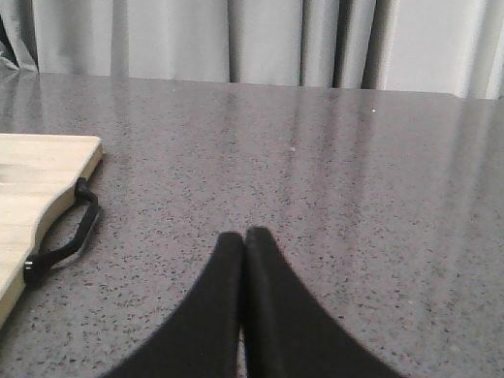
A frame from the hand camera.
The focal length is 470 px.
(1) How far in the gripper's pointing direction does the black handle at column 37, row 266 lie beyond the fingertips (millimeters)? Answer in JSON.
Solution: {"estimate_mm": 122}
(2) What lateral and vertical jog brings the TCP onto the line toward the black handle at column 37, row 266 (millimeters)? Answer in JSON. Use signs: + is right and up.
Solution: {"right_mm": -114, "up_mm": -87}
